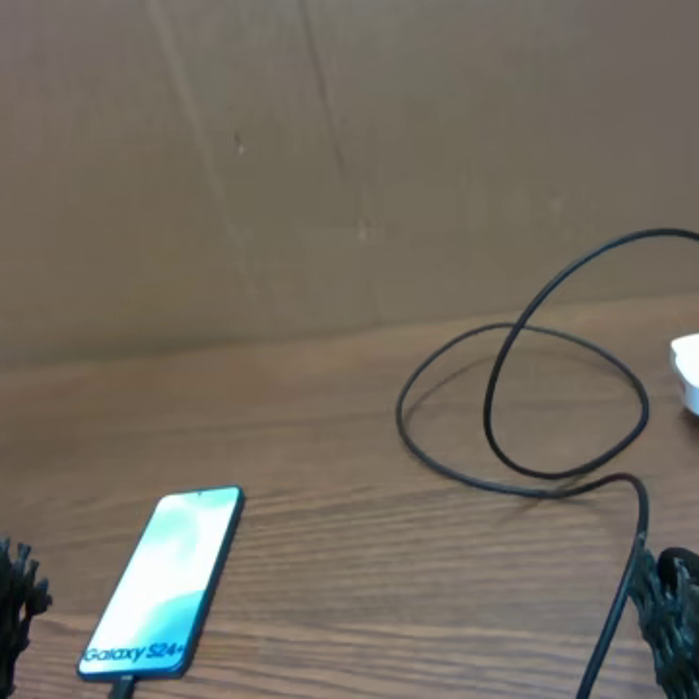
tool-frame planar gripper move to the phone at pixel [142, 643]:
left: 13 cm, down: 26 cm
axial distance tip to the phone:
21 cm
